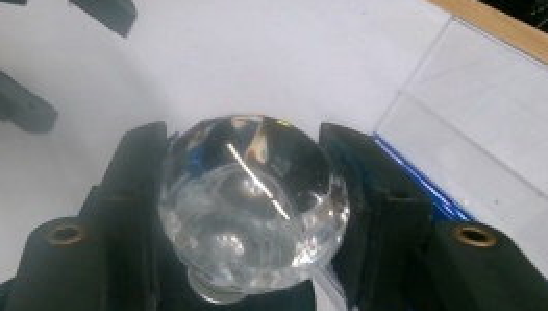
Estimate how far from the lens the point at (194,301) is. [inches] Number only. 3.6
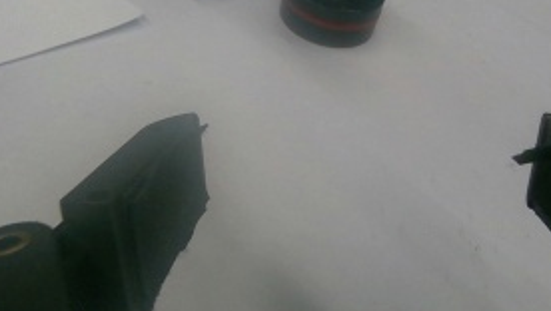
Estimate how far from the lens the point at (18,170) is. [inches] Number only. 6.0
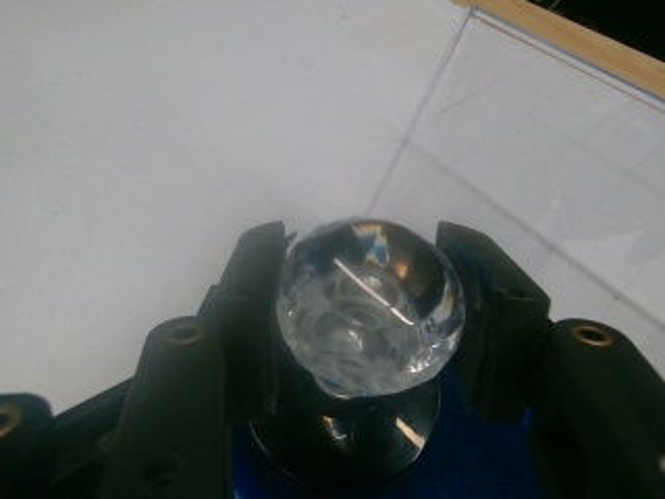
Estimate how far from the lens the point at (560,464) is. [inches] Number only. 2.7
